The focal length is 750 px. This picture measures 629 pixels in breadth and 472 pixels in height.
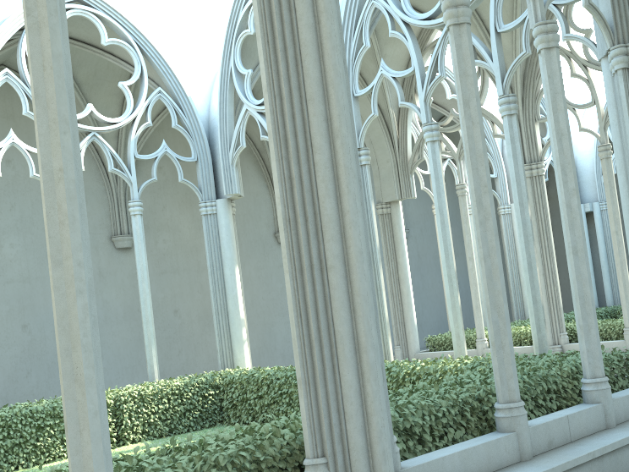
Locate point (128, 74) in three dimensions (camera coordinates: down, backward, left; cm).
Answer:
(-351, -1685, 406)

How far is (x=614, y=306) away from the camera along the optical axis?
21084mm

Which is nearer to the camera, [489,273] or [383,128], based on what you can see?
[489,273]

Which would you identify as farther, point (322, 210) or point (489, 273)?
point (489, 273)

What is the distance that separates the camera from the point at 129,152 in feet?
44.2

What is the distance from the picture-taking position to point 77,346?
3652 millimetres

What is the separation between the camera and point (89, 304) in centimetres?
373

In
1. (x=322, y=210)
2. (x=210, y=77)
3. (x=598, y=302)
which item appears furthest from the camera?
(x=598, y=302)

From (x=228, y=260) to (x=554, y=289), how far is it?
20.1 feet

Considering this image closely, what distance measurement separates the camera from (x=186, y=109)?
46.8ft

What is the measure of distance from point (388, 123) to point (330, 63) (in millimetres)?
12378

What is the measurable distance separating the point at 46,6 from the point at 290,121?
1.50m

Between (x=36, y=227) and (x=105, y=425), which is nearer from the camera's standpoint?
(x=105, y=425)

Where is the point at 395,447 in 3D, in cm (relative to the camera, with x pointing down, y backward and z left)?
(138, -482, -53)

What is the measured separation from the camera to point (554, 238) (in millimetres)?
28221

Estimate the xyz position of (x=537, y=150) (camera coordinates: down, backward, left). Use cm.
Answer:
(-164, -1421, -426)

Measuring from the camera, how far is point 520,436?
5597mm

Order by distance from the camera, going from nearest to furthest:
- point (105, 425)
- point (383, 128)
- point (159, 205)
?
point (105, 425) < point (383, 128) < point (159, 205)

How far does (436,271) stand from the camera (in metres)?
24.2

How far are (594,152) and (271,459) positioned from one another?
1995cm

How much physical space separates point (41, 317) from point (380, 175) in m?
7.97

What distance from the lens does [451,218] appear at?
25116 millimetres

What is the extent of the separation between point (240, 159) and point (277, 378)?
9848mm
